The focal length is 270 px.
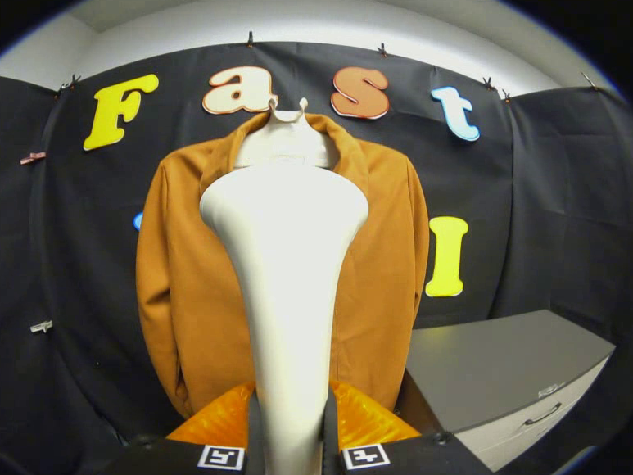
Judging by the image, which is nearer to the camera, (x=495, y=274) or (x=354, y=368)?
(x=354, y=368)

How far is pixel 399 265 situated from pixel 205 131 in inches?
26.79

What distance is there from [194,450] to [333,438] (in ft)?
0.167

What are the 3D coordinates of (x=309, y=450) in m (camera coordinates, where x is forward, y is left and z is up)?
(0.088, 0.001, -0.114)

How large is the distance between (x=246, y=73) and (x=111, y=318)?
100.4 centimetres

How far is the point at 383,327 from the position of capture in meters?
0.355

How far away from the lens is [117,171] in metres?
0.638

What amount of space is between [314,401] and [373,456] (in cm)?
4.7

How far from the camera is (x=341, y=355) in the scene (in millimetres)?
352

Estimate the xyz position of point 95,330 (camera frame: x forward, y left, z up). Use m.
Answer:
(0.625, 0.751, -0.338)

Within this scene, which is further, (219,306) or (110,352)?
(110,352)

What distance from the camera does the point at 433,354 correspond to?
392 millimetres

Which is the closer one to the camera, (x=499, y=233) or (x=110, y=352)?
(x=110, y=352)

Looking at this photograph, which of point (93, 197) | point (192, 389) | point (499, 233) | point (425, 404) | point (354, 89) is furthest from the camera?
point (499, 233)

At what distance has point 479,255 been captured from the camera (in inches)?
34.53

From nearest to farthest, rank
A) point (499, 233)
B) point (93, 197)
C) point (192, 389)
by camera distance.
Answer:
1. point (192, 389)
2. point (93, 197)
3. point (499, 233)

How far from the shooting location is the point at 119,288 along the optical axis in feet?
2.106

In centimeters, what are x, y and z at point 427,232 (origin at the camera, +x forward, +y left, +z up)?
(38.4, -16.9, 1.3)

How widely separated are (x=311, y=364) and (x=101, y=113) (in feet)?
3.506

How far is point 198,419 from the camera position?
76 millimetres

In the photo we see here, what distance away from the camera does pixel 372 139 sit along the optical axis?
784 millimetres

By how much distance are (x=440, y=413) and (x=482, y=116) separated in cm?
113.6

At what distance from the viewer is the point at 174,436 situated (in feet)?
0.198
